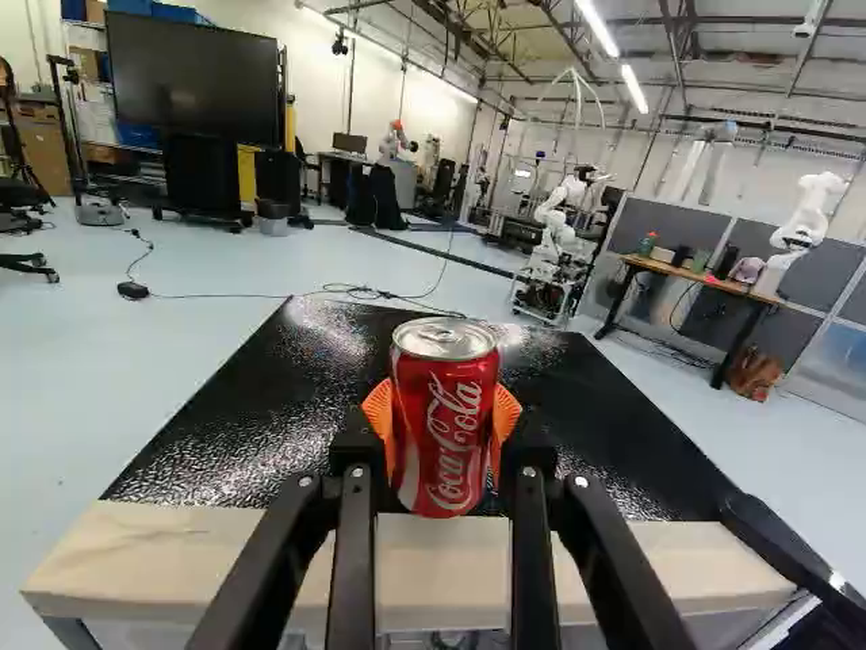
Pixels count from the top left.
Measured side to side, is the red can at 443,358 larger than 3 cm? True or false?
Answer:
True
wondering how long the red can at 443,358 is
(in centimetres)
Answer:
11.1 cm
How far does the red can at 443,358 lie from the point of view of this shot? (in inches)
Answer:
6.0 in
